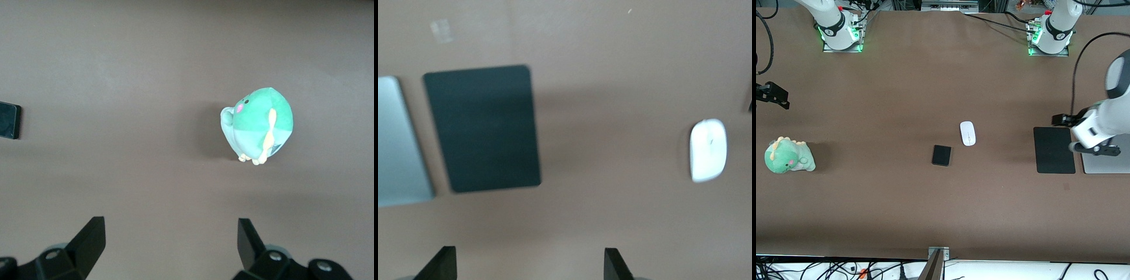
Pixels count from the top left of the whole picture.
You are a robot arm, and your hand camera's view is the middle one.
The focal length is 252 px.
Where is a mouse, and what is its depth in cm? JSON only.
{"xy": [708, 149], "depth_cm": 43.4}
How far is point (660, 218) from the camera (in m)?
0.503
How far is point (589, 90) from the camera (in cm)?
39.6
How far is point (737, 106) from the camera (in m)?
0.421
